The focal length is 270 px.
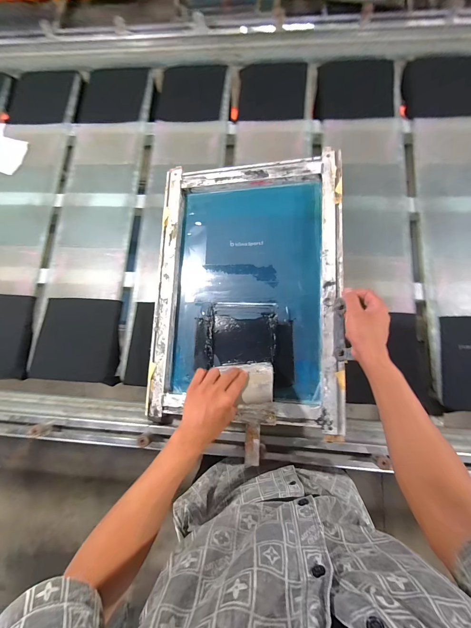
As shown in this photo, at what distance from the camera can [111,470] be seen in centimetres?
126.2

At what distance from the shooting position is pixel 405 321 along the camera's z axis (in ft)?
1.896

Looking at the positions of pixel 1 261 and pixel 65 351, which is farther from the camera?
pixel 1 261

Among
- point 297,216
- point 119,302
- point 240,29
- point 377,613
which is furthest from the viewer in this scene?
point 240,29

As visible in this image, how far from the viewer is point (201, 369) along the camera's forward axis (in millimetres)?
460

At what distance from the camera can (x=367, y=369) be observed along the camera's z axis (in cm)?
41.5

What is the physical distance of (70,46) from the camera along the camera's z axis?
77.8cm

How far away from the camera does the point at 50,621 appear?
0.684 ft

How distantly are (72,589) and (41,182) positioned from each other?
846mm

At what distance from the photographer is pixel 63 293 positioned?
0.653 meters

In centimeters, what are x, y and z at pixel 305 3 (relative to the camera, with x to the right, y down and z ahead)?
(40.1, -177.4, 152.9)

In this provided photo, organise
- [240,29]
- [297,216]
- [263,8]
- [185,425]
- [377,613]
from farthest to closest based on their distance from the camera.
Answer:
[263,8] → [240,29] → [297,216] → [185,425] → [377,613]

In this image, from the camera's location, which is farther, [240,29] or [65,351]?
[240,29]

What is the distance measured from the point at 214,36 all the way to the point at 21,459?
179.6cm

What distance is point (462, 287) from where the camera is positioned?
0.566m

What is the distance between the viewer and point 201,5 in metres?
1.416

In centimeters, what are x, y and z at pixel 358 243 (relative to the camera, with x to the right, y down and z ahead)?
(31.2, -18.0, 68.1)

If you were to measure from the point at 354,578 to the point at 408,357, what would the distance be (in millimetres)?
477

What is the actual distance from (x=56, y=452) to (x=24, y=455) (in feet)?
0.491

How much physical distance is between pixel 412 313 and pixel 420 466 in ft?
1.091

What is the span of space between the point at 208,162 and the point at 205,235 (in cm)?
22.2

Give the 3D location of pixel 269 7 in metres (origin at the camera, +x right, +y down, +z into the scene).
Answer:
(0.176, -1.608, 1.403)

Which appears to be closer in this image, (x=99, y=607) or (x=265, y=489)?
(x=99, y=607)
